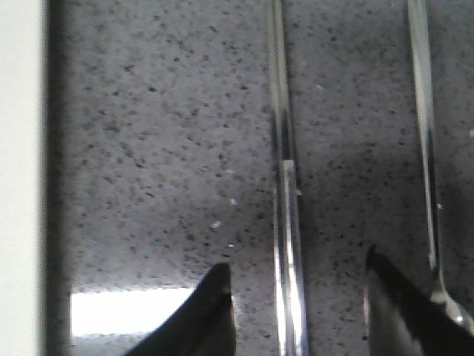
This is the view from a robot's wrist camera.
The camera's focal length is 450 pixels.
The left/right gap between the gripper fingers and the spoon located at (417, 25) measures 2.2 inches to the right.
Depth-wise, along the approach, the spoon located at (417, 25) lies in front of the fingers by 4.8 inches.
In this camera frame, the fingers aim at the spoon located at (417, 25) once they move up.
